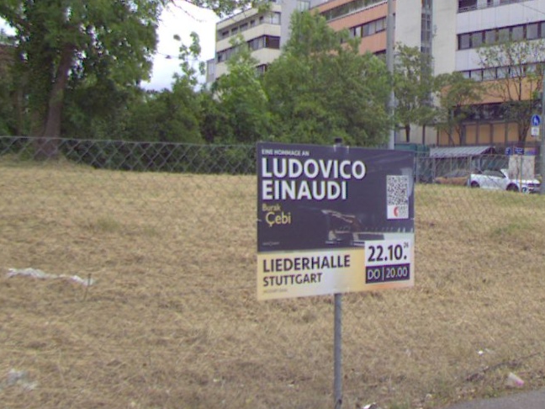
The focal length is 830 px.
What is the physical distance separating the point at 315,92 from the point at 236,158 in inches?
226

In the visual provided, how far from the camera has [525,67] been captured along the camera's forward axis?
218 ft

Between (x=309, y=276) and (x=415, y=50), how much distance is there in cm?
7499

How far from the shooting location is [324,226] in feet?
15.9

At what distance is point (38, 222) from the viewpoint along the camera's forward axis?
8650 millimetres

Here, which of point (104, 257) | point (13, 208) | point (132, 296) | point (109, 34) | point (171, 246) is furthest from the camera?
point (109, 34)

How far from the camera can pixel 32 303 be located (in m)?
6.36

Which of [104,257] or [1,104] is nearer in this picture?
[104,257]

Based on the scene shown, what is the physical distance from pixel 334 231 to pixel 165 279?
2958mm

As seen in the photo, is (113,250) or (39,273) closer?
(39,273)

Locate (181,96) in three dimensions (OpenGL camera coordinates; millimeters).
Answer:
(-3030, 3529, -28481)

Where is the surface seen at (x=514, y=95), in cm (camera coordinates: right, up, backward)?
(2108, 914, -7086)

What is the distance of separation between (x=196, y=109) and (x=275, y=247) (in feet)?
80.6

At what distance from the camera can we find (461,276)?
343 inches

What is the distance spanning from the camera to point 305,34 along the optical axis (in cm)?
3395

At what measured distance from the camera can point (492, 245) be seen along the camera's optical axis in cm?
1045

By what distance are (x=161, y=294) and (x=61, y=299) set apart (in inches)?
33.7

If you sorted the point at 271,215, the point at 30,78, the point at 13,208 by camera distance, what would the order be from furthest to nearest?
the point at 30,78
the point at 13,208
the point at 271,215

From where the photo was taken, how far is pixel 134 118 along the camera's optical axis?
26947 mm

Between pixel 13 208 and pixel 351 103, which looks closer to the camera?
pixel 13 208

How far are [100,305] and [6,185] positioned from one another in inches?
233

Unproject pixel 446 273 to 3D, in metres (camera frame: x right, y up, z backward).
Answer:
(1.86, -0.71, -8.78)

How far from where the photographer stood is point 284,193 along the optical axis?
4667 millimetres
